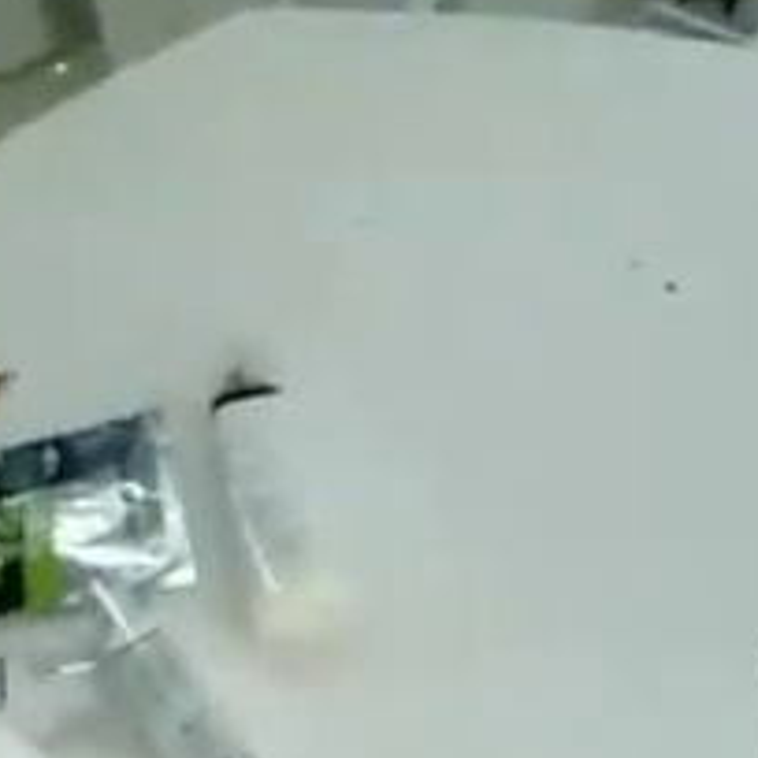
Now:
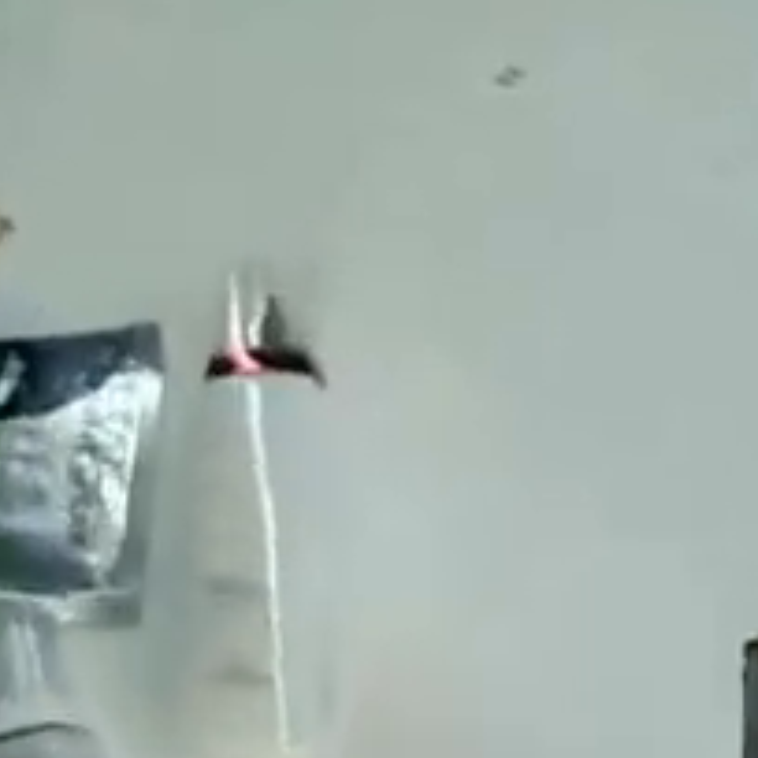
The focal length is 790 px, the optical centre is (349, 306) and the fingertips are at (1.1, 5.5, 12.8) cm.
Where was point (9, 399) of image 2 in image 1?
[54, 475]
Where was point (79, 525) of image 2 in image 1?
[136, 541]
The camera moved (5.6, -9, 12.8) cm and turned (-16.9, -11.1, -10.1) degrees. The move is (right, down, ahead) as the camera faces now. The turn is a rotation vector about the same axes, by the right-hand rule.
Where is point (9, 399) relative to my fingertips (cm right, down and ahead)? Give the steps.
In image 1: (54, 475)
Lens distortion: noticeable, but triangulation still works here
Without the rotation = (54, 475) rotated by (16.9, 11.1, 10.1) degrees = (218, 199)
Shift in x = 218 - 9 = 209 px
Pixels from centre = 218 - 349 = -131 px
Depth = (focal length * move right - pixels from centre * move ahead) / shift = (790 * 5.6 - (-131) * 12.8) / 209 = (4424 - (-1676.8)) / 209 = 6100.8 / 209 = 29.2 cm
Right of the camera ≈ -13.5 cm
Down from the camera ≈ 3.7 cm
From the fingertips = (right, down, depth) - fingertips = (-13.5, 3.7, 29.2) - (1.1, 5.5, 12.8) = (-14.6, -1.8, 16.4) cm
If I closed now, would that point be between the fingertips? no
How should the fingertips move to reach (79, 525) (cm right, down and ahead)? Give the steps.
In image 1: (136, 541)
Lens distortion: noticeable, but triangulation still works here
Without the rotation = (136, 541) rotated by (16.9, 11.1, 10.1) degrees = (284, 273)
Shift in y = 273 - 525 = -252 px
Pixels from centre = 273 - 306 = -33 px
Depth = (focal length * move down - pixels from centre * move ahead) / shift = (790 * (-9) - (-33) * 12.8) / (-252) = (-7110 - (-422.4)) / (-252) = -6687.6 / (-252) = 26.5 cm
Right of the camera ≈ -9.7 cm
Down from the camera ≈ 7.9 cm
From the fingertips = (right, down, depth) - fingertips = (-9.7, 7.9, 26.5) - (1.1, 5.5, 12.8) = (-10.8, 2.4, 13.7) cm
If I closed now, would that point be between the fingertips? no
